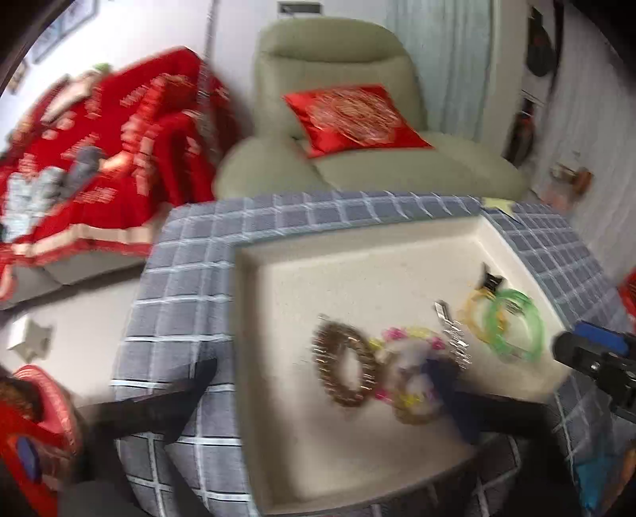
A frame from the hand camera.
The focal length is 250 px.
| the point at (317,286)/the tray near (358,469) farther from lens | point at (317,286) |
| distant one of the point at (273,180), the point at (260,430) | point at (273,180) |
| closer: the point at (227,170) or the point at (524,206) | point at (524,206) |
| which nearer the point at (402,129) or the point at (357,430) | point at (357,430) |
